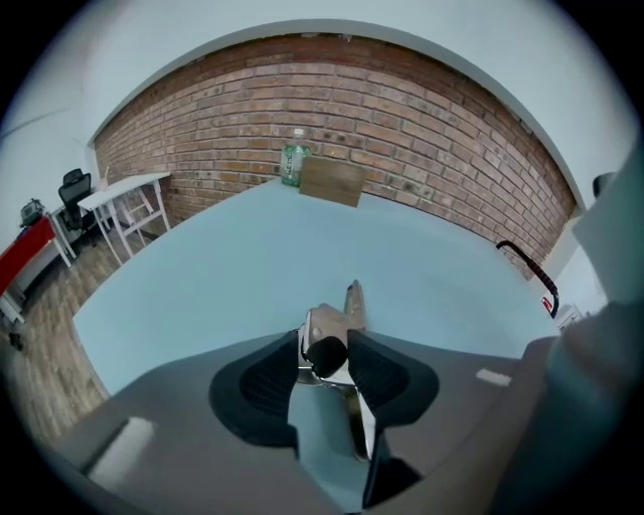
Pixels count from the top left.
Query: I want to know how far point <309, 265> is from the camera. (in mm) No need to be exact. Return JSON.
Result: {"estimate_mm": 213}
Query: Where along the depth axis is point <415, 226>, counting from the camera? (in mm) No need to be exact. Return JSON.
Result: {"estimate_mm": 427}
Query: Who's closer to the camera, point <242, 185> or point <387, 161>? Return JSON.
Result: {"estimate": "point <387, 161>"}
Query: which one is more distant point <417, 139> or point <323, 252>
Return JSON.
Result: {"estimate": "point <417, 139>"}
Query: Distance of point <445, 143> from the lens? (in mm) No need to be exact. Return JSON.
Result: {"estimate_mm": 436}
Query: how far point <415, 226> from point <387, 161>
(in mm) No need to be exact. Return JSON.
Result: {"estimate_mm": 328}
